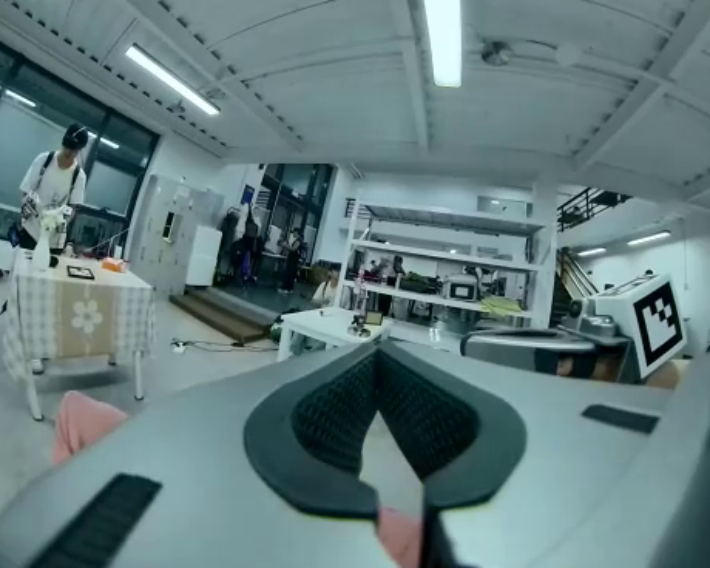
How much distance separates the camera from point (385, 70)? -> 1.41 meters
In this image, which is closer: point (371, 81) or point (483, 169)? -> point (371, 81)
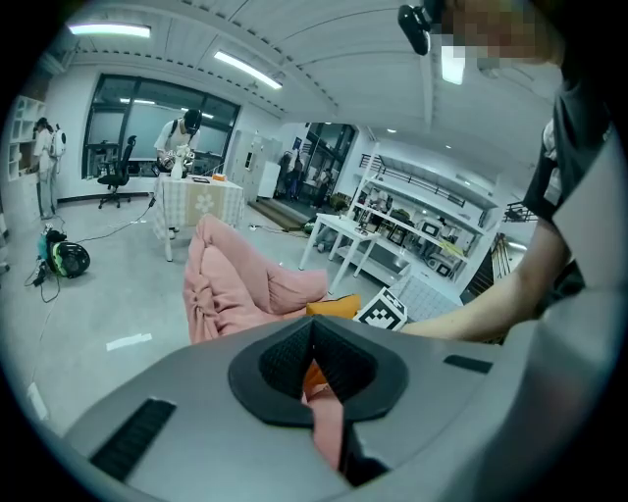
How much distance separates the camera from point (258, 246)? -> 2.06 meters
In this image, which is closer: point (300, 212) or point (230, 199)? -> point (230, 199)
